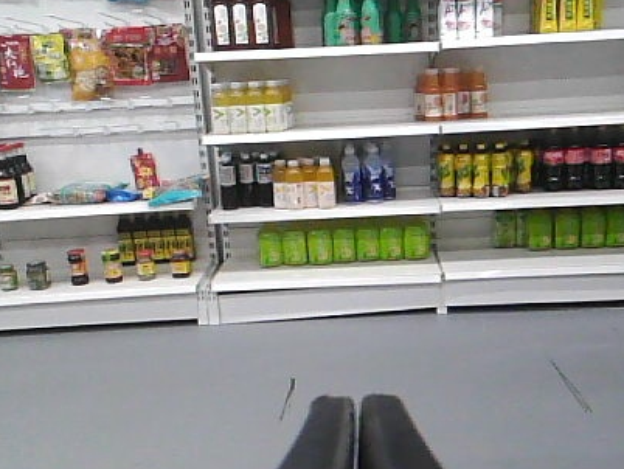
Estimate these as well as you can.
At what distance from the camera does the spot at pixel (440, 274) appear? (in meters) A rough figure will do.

Approx. 2.91 m.

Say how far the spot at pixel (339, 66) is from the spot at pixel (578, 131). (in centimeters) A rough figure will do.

Approx. 98 cm.

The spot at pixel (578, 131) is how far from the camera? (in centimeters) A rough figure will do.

Approx. 300 cm.

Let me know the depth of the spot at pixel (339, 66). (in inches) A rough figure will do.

Approx. 121 in.

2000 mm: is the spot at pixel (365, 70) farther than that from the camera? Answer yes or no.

Yes.

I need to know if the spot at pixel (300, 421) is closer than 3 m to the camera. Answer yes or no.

Yes.

